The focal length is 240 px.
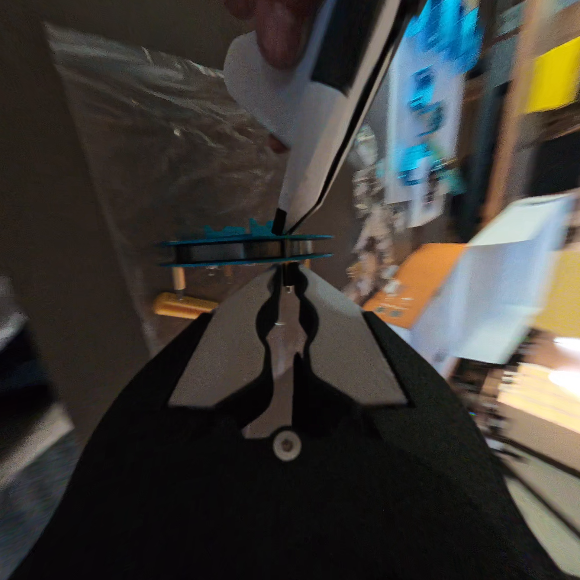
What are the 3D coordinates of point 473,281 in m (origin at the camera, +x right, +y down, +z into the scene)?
(0.434, -0.021, 0.575)

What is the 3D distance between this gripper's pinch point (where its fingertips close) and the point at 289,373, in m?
0.215

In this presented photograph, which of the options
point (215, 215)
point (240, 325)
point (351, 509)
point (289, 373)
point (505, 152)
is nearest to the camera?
point (351, 509)

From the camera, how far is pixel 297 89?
0.095 meters

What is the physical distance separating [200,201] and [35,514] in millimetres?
1206

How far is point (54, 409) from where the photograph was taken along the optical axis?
0.245 meters

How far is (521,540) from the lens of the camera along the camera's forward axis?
42 millimetres

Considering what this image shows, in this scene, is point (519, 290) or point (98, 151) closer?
point (98, 151)

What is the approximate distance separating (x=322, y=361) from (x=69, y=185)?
188 mm

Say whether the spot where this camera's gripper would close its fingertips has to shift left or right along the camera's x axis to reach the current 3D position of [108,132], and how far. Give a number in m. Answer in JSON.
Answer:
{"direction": "left", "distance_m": 0.118}

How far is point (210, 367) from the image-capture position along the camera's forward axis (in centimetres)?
7.3

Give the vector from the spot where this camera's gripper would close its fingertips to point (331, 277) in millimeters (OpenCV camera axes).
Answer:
(60, -3, 195)

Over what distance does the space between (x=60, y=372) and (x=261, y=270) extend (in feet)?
0.579

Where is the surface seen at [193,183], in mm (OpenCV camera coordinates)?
(-79, -87, 200)

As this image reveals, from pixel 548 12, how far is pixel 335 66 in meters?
1.561

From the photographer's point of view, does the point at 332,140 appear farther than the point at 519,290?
No

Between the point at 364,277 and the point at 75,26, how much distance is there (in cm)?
38.7

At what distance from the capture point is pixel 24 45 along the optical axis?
131mm

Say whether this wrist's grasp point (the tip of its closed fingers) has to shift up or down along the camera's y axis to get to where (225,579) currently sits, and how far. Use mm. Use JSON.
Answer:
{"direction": "down", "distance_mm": 58}

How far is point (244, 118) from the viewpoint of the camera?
0.718 feet

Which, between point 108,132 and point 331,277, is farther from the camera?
point 331,277

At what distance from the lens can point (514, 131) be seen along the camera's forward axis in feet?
3.047

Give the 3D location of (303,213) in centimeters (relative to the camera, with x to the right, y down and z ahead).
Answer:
(0.7, -3.8, 12.2)

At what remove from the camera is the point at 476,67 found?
3.845 ft

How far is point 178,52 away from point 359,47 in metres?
0.173

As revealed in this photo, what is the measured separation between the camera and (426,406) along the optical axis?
63 millimetres

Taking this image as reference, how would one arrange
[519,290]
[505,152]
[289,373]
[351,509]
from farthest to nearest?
[505,152], [519,290], [289,373], [351,509]
